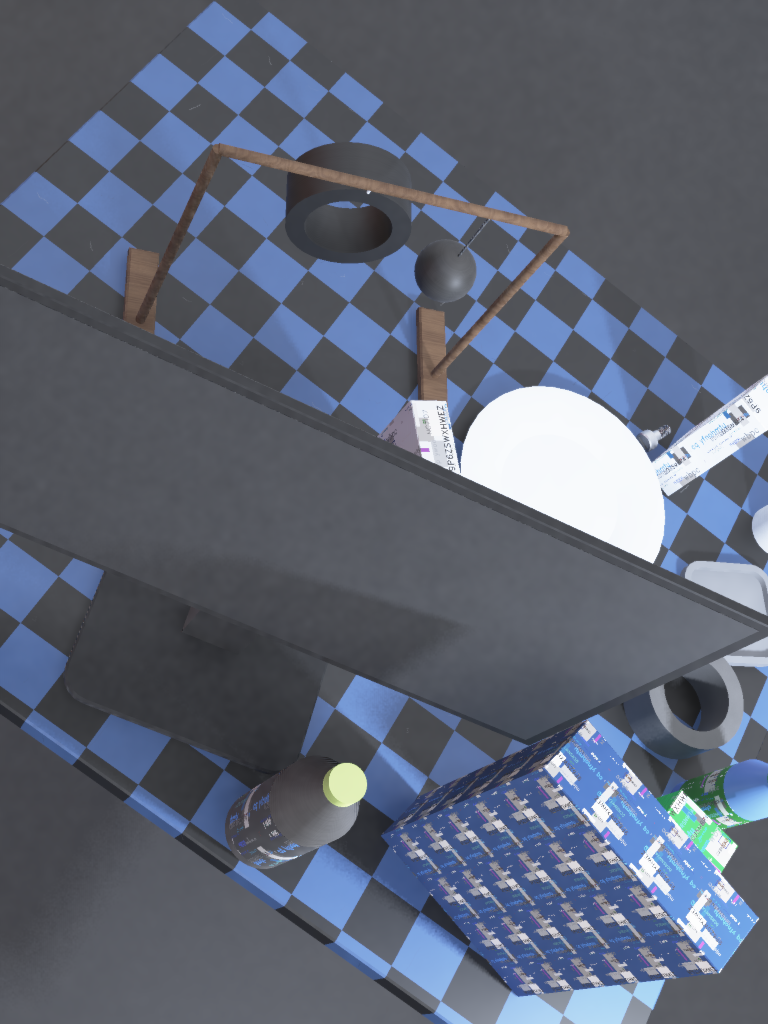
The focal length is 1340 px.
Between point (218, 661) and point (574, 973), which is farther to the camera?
point (218, 661)

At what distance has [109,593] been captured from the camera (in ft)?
3.866

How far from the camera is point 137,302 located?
129.4cm

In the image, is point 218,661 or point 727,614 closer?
point 727,614

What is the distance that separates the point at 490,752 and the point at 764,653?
358 millimetres

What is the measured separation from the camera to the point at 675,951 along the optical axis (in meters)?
0.961

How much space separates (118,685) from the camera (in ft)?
3.777

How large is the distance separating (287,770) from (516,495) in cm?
46.7

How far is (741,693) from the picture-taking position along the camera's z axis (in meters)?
1.353

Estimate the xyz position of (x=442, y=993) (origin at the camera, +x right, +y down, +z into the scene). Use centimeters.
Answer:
(5.1, 42.1, 117.1)

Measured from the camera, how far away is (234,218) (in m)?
1.389

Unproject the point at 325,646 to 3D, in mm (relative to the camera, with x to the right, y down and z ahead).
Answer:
(-48, 111, 1107)

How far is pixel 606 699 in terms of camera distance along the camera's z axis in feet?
3.445

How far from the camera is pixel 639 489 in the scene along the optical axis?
1.447 m

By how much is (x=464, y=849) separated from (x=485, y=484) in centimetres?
41.1

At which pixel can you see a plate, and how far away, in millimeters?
[568, 465], 1431 millimeters

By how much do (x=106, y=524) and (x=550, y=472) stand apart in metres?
0.563

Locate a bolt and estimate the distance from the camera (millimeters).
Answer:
[652, 437], 1466 millimeters

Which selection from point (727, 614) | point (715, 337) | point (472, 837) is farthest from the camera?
point (715, 337)
